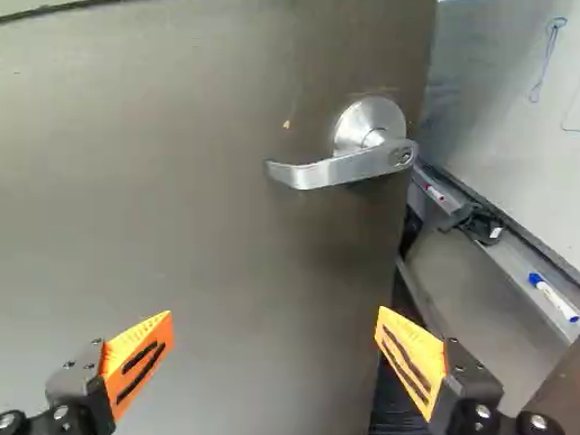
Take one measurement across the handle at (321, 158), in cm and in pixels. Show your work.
Real size ≈ 15.3 cm
Edges: (272, 178), (405, 125)
Size in the image = √((405 − 272)² + (178 − 125)²) = 143 px
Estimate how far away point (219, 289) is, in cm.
34.2
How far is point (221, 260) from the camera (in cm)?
32.0
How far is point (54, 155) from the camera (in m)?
0.226
